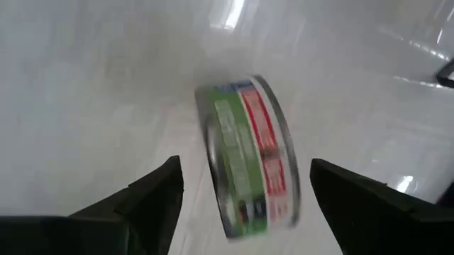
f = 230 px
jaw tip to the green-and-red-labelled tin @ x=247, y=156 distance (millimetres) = 22
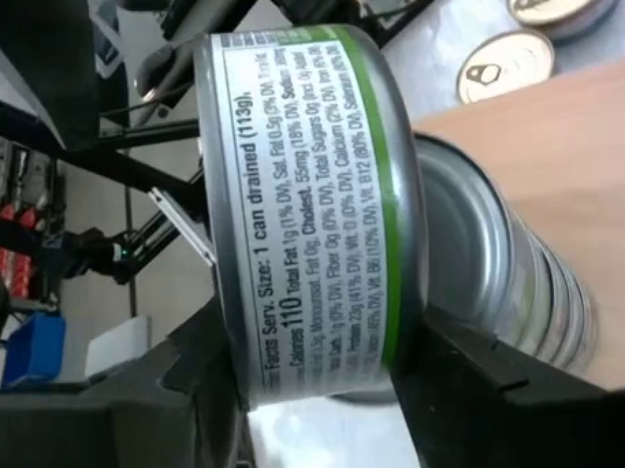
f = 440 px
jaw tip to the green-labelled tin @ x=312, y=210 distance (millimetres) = 41
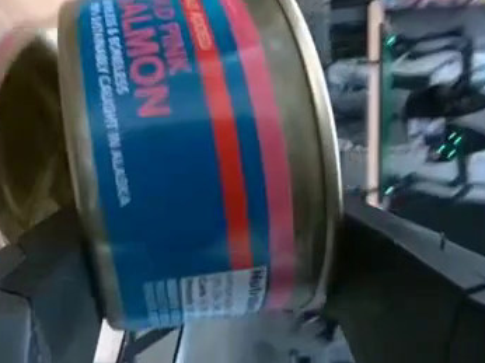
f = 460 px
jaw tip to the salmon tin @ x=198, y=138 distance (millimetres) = 36
